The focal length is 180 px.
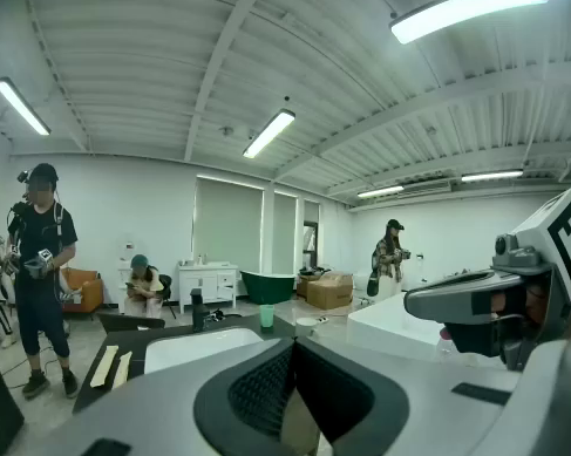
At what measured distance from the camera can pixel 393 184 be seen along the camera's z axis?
4090 millimetres

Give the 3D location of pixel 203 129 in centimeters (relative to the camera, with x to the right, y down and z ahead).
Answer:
(-124.5, -153.5, 246.5)

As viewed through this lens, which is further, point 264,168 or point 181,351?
point 264,168

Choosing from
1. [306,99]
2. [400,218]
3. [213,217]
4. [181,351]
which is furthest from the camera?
[400,218]

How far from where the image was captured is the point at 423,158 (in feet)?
9.15

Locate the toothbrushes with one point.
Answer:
(103, 366)

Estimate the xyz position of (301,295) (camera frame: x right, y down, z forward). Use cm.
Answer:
(37.4, 154.2, 381.2)

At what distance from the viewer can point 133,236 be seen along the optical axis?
252.7cm

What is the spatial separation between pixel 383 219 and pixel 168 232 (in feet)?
17.72

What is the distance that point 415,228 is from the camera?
160.88 inches

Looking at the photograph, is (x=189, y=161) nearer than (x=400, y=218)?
Yes

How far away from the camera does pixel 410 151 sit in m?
2.69

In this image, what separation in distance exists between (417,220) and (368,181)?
1800mm

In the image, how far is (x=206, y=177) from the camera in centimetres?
345.1

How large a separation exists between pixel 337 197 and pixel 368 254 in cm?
201.0

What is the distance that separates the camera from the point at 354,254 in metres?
5.49

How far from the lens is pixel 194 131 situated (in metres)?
2.25

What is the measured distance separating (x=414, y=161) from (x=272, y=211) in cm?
322.9
